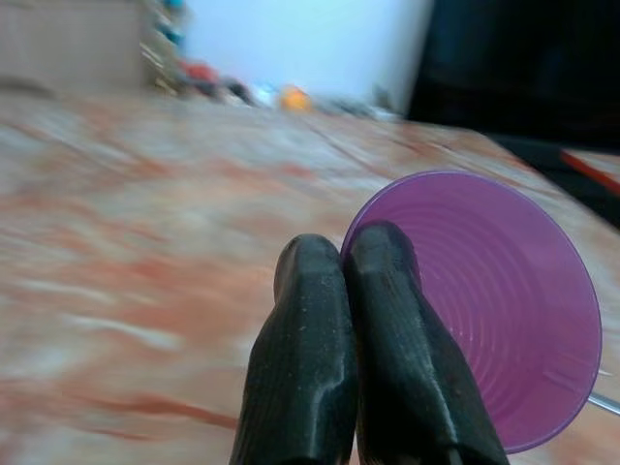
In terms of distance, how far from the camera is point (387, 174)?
1.798 feet

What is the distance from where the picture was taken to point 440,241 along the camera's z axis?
0.134m

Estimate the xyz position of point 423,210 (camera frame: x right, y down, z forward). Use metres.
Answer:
(0.036, -0.007, 0.128)

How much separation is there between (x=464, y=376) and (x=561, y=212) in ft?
1.791

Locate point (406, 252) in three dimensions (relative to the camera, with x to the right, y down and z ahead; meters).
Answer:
(0.021, 0.005, 0.088)

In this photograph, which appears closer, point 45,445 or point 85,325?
point 45,445

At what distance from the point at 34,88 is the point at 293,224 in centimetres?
77.3

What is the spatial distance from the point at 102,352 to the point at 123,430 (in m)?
0.059

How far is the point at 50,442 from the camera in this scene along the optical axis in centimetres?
18.9

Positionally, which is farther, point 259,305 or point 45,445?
point 259,305

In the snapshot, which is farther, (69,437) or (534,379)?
(69,437)

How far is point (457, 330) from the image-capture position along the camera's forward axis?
13.5cm

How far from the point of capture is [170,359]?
238 millimetres

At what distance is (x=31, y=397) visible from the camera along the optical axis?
208 millimetres

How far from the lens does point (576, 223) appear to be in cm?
48.5

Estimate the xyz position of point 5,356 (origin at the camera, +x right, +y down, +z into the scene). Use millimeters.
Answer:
(-179, 73, 228)

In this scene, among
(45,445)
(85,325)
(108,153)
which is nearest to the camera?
(45,445)

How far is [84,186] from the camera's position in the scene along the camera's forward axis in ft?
1.379

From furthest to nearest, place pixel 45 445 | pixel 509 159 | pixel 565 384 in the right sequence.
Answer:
1. pixel 509 159
2. pixel 45 445
3. pixel 565 384

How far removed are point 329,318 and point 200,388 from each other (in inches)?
7.42

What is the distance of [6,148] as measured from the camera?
473 millimetres

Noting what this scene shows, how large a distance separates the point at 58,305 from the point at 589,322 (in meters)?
0.298

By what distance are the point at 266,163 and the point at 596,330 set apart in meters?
0.468
